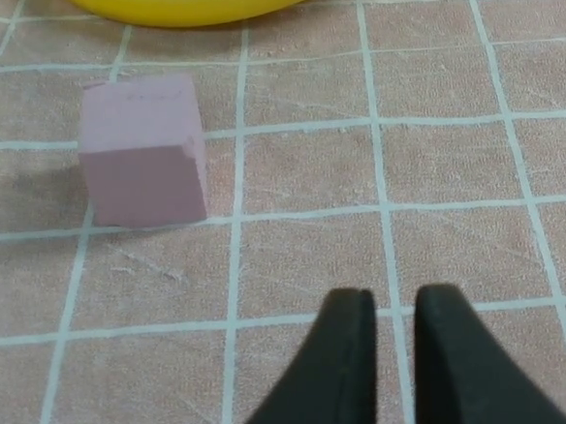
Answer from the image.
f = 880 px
Would turning the camera left reduce the error in centring the small pink cube seen at (141, 128)? -> yes
To get the small pink cube seen at (141, 128) out of the picture by the shortest sideways route, do I slide it right or left? -> left
